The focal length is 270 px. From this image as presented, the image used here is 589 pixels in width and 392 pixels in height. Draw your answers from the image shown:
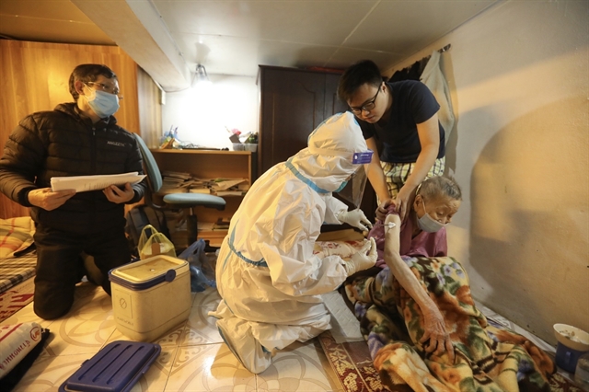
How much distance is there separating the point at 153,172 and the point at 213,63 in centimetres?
138

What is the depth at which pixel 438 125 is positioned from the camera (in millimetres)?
1381

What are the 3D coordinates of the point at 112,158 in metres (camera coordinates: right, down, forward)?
(-0.99, -0.20, 1.48)

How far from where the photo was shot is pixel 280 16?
172cm

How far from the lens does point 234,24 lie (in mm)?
1842

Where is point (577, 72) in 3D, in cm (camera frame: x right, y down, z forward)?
(122, -53, 117)

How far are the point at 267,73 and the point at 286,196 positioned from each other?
5.91ft

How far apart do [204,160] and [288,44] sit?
1.42m

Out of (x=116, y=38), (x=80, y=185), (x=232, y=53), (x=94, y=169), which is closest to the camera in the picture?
(x=80, y=185)

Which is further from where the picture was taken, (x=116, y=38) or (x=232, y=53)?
(x=232, y=53)

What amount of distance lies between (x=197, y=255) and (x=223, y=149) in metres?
1.14

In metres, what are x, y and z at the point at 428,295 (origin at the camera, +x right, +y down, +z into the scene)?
(0.50, 0.37, 1.00)

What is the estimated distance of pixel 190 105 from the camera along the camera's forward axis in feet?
9.44

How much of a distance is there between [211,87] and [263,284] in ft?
8.21

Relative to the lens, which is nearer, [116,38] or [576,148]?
[576,148]

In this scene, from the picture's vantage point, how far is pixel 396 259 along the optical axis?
1028 millimetres

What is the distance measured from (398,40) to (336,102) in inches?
27.4

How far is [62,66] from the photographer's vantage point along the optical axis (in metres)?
2.20

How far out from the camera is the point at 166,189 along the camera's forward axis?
8.26 ft

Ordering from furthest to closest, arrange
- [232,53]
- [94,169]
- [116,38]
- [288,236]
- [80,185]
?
1. [232,53]
2. [116,38]
3. [94,169]
4. [80,185]
5. [288,236]

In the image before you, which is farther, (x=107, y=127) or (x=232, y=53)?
(x=232, y=53)

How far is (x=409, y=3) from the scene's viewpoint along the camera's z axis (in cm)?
155

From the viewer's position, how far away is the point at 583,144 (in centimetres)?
116
